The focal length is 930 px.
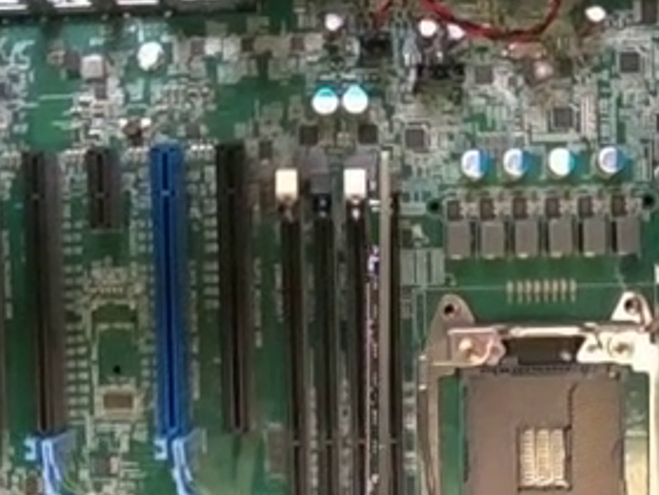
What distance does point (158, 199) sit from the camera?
0.287 meters

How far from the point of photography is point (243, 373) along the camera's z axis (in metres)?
0.287

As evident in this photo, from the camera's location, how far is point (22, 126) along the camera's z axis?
0.980 ft

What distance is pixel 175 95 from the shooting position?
29.8 centimetres

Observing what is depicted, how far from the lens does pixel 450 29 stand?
28.6cm

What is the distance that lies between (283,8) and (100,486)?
0.165 meters

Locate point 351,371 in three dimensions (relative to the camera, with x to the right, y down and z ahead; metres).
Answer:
(0.007, 0.039, 0.293)

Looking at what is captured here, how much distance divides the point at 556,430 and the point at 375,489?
0.198ft

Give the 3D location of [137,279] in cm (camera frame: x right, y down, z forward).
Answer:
(-6.2, 1.0, 29.7)

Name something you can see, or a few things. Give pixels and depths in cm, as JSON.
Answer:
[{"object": "motherboard", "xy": [241, 71], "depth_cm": 29.8}]

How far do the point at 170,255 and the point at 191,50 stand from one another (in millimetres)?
66

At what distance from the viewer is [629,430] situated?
11.49 inches

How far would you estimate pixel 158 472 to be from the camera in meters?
0.296

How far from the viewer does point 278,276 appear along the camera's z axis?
0.296 metres

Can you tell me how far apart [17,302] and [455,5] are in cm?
16.9
